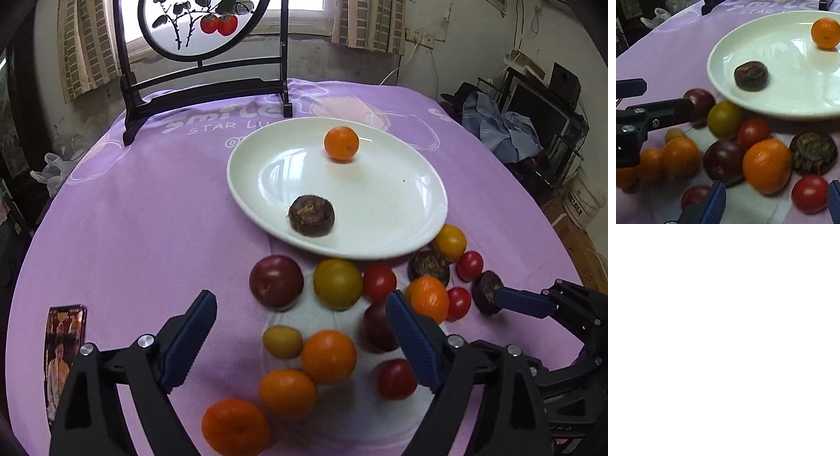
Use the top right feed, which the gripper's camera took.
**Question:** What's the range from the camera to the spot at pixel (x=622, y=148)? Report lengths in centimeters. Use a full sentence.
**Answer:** Along the camera's viewing axis, the spot at pixel (x=622, y=148) is 11 centimeters out.

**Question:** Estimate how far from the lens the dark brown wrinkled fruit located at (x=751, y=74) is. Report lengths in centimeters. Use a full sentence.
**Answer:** The depth of the dark brown wrinkled fruit located at (x=751, y=74) is 25 centimeters.

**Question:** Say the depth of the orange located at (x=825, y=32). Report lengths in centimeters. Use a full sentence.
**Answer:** The orange located at (x=825, y=32) has a depth from the camera of 27 centimeters.

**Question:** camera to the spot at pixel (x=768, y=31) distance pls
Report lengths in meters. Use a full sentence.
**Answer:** The camera sees the spot at pixel (x=768, y=31) at a depth of 0.35 meters.

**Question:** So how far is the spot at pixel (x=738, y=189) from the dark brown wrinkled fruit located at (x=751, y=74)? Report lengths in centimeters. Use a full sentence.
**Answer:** The vector from the spot at pixel (x=738, y=189) to the dark brown wrinkled fruit located at (x=751, y=74) has a length of 13 centimeters.

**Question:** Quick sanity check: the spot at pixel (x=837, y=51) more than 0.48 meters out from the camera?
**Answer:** Nope.

